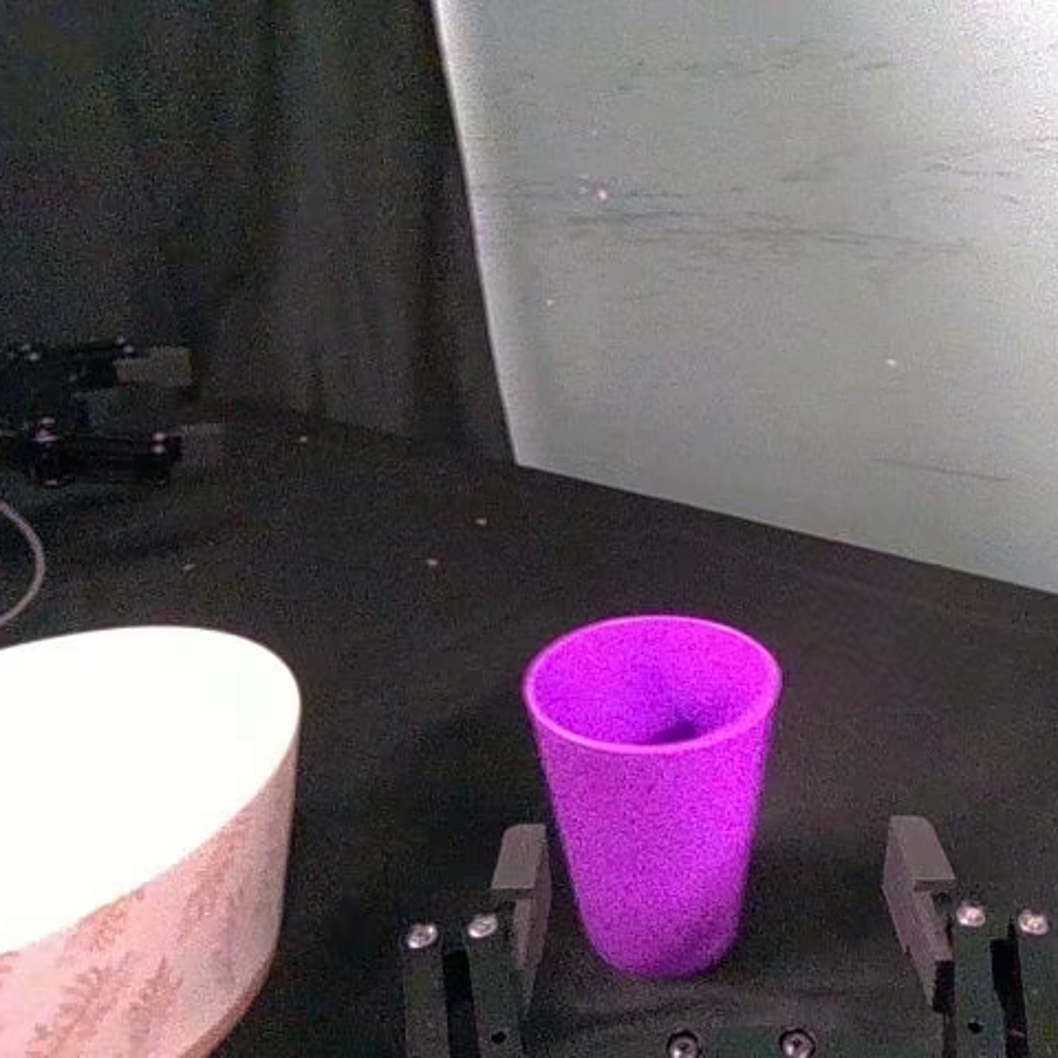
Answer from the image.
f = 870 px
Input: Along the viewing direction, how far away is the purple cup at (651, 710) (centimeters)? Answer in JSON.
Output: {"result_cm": 26.0}
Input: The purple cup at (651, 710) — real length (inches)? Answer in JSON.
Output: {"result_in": 3.8}
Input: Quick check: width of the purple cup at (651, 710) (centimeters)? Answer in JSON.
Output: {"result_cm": 5.5}
